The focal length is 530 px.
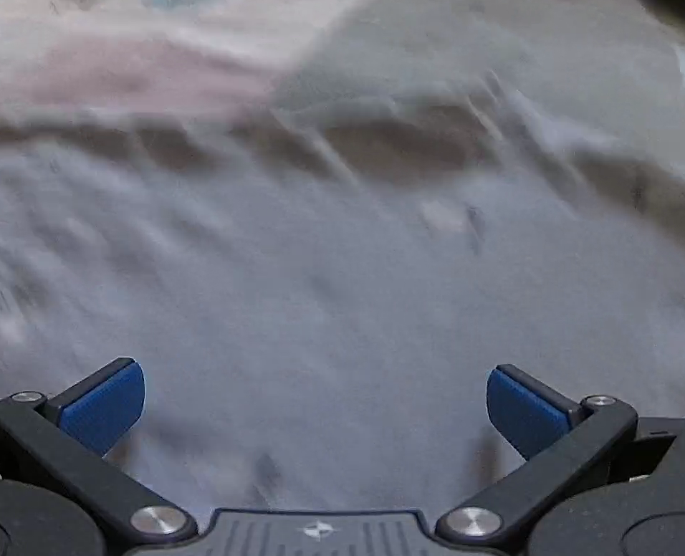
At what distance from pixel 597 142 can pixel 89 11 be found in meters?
0.365

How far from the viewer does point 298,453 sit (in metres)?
0.149

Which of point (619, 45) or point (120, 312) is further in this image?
point (619, 45)

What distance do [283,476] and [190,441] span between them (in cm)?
3.0

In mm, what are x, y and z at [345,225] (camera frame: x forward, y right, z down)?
(204, 1, -20)

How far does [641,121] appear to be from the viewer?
10.48 inches

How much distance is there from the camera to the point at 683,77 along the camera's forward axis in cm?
31.0

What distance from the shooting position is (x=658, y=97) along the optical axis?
0.937 ft

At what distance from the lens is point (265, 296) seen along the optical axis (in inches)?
7.20

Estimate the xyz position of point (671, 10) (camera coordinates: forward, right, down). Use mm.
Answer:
(392, 322, -249)

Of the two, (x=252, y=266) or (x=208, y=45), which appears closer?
(x=252, y=266)

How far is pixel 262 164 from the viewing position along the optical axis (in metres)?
0.220

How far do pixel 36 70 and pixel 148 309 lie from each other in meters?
0.224

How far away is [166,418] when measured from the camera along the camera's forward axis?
153 millimetres

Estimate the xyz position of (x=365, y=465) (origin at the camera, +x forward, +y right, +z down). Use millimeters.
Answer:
(148, 7, 54)

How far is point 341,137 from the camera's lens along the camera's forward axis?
0.226 metres

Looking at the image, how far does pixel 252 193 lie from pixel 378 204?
0.168ft

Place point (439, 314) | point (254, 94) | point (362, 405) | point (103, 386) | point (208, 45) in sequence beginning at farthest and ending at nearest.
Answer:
point (208, 45)
point (254, 94)
point (439, 314)
point (362, 405)
point (103, 386)

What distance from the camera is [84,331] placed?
6.68 inches

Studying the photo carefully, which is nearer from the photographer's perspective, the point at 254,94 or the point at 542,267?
the point at 542,267

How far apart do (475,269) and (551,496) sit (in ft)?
0.443

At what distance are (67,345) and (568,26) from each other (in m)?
0.378

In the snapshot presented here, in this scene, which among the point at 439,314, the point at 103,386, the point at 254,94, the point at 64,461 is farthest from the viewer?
the point at 254,94
